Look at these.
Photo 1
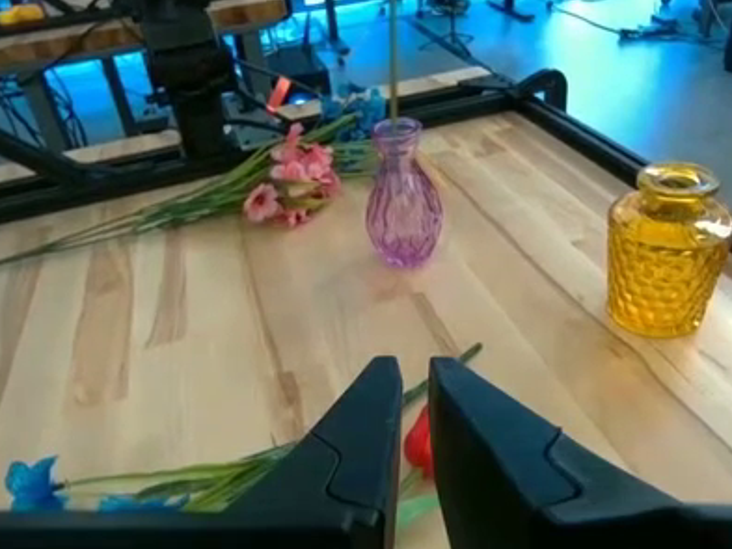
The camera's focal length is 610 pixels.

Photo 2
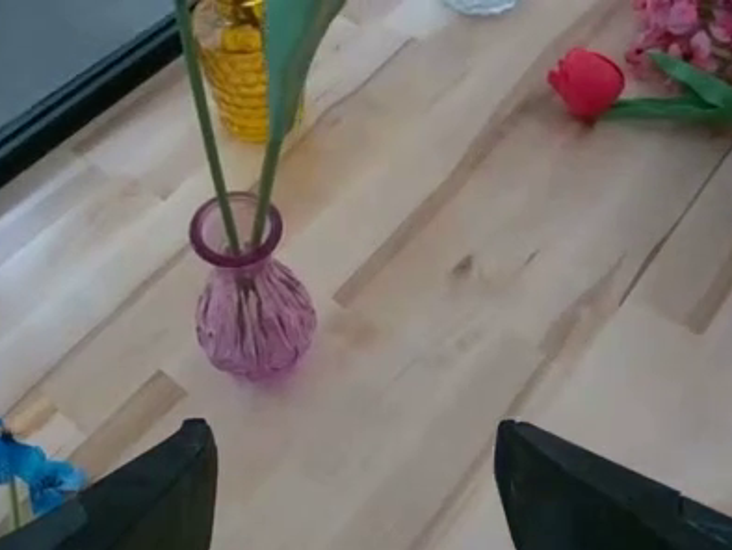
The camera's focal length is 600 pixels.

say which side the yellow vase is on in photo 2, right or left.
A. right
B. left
B.
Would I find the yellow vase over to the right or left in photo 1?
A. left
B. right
B.
